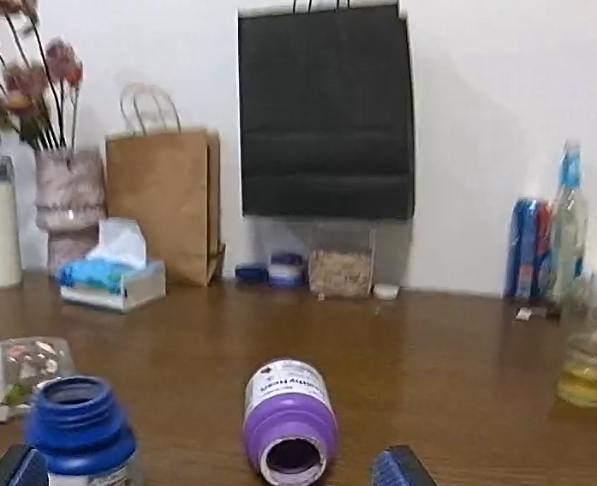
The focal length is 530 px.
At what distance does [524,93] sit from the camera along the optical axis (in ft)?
2.68

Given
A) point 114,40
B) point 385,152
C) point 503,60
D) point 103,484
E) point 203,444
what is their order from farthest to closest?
point 114,40 > point 503,60 > point 385,152 > point 203,444 > point 103,484

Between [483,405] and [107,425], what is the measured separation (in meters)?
0.36

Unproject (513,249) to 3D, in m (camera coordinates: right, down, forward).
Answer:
(0.365, 0.002, 0.840)

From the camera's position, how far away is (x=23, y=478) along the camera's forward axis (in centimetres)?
8.7

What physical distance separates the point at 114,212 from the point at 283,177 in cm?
34.6

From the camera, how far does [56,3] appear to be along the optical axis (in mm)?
924

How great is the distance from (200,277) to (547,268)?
23.20 inches

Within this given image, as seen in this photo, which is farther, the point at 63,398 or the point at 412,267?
the point at 412,267

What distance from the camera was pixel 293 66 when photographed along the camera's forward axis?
0.76 m

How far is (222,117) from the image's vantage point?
2.991ft

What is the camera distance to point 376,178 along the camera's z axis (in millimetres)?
750

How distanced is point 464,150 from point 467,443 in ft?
1.89

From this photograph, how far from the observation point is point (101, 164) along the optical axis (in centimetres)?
92.4

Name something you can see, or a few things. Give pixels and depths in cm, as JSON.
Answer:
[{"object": "upright blue bottle", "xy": [90, 472], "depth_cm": 22.5}, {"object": "purple bottle", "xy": [291, 425], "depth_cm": 31.5}]

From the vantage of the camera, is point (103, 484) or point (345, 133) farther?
point (345, 133)

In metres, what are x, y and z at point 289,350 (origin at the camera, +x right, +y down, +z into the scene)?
(-0.010, 0.122, 0.596)

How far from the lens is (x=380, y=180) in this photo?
0.75 metres
